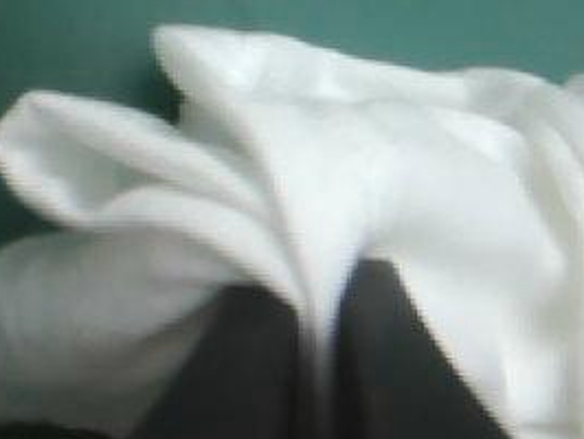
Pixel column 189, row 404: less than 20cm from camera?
yes
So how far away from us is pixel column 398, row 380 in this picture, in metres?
About 0.092m from the camera.
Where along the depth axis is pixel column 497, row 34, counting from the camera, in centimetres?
19.0cm or so.
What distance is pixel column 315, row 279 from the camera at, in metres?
Depth: 0.111m.
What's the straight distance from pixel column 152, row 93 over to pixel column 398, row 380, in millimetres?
Roughly 97mm.
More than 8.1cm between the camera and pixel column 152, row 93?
yes
